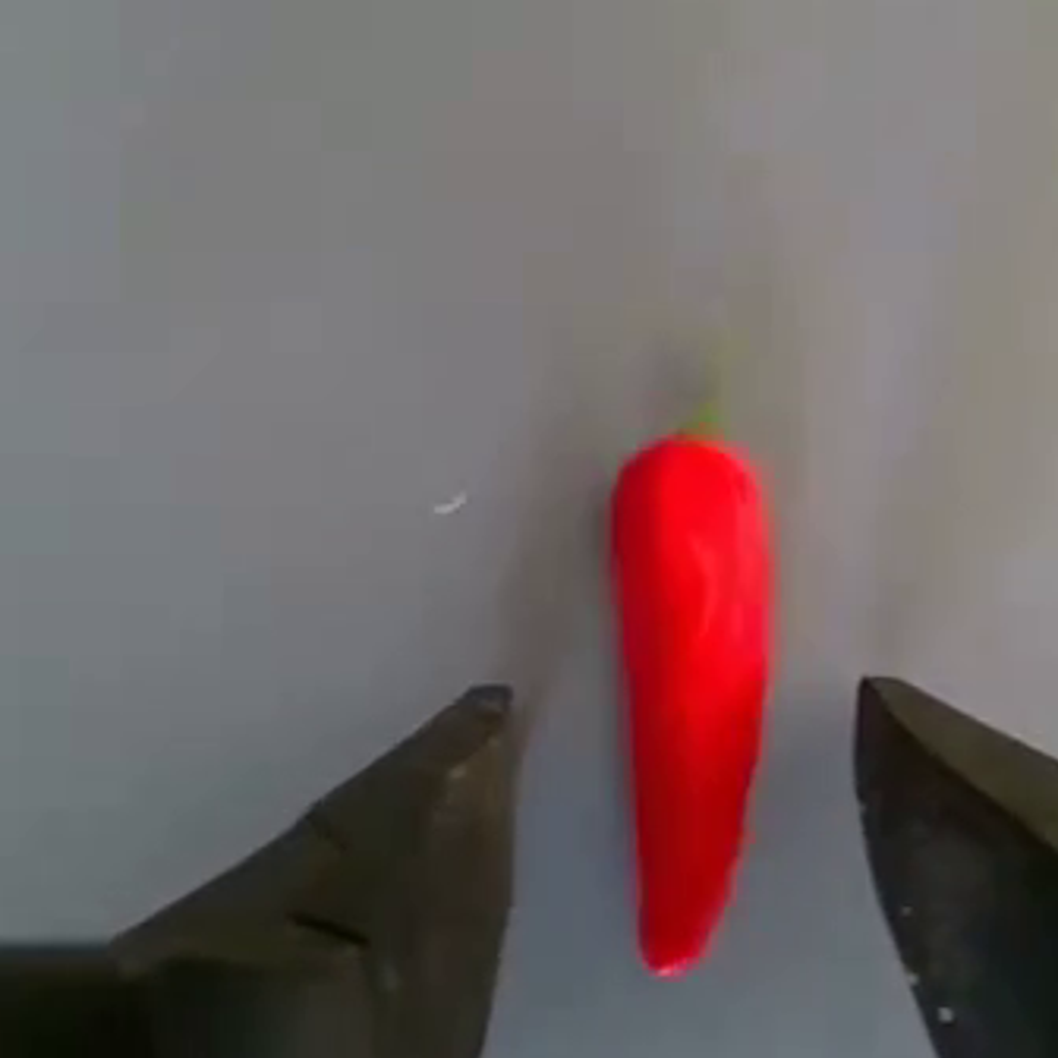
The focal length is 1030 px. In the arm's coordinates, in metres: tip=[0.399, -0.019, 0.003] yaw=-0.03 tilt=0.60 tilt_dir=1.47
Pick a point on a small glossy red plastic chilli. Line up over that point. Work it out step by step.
Small glossy red plastic chilli: pixel (691, 694)
Spot straight below the gripper: (673, 744)
Error right in the picture ~ 0.001 m
Error up in the picture ~ 0.005 m
Picture right, in the arm's axes = (cos(yaw), sin(yaw)) = (cos(-0.03), sin(-0.03)) = (1.000, -0.030)
Picture up, in the arm's axes = (-sin(yaw), cos(yaw)) = (0.030, 1.000)
Move = error right * picture right + error up * picture up = 0.001 * (1.000, -0.030) + 0.005 * (0.030, 1.000) = (0.001, 0.005) m
Goal = tip + move = (0.399, -0.019) + (0.001, 0.005) = (0.400, -0.014) m
Length of the move = sqrt(0.001**2 + 0.005**2) = 0.005 m
Lined up before the move (within 0.02 m)? 0.005 < 0.02, so yes
